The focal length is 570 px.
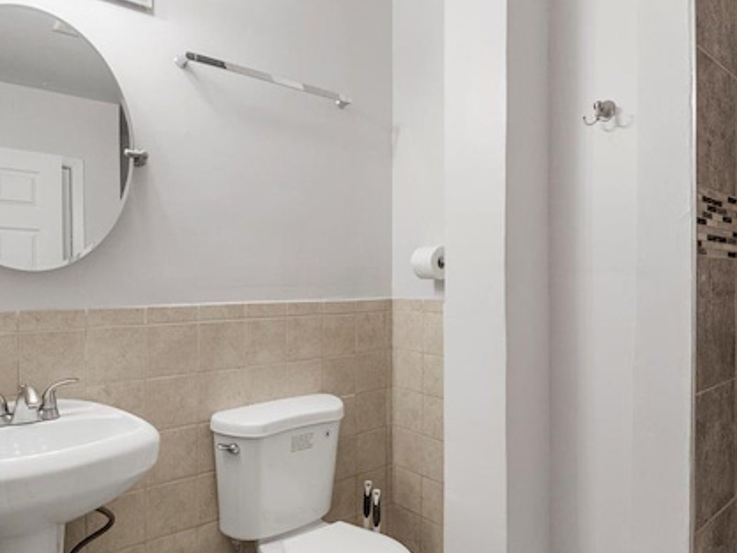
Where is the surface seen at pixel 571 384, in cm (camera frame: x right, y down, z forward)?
(59, 31, 161)

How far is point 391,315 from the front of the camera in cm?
236

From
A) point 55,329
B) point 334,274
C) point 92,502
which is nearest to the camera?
point 92,502

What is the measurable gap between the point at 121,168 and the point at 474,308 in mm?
1100

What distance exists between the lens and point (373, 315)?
7.54 feet

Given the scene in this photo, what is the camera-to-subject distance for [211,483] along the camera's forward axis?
183cm

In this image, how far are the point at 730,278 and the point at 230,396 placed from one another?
1543 mm

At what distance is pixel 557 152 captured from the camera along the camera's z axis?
1.68 m

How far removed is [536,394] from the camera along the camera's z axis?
1.64 meters

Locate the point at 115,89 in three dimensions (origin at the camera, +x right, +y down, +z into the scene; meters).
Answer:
(-0.72, -0.54, 1.72)

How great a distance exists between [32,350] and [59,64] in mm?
779

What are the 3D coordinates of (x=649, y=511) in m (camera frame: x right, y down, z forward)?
(0.72, 0.61, 1.42)

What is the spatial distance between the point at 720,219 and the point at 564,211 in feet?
1.32

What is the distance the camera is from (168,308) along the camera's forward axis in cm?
179

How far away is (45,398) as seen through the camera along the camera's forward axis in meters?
1.49

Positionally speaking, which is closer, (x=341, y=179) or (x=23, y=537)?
(x=23, y=537)

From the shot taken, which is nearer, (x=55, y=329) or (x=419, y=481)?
(x=55, y=329)

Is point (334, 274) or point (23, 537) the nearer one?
point (23, 537)

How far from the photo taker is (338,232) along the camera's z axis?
2.23 m

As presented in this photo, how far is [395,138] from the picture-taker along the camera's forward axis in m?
2.40

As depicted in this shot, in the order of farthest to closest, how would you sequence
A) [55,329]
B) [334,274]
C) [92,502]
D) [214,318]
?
[334,274] → [214,318] → [55,329] → [92,502]

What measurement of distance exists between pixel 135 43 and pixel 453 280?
1.17m

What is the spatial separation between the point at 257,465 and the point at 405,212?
1.14 m
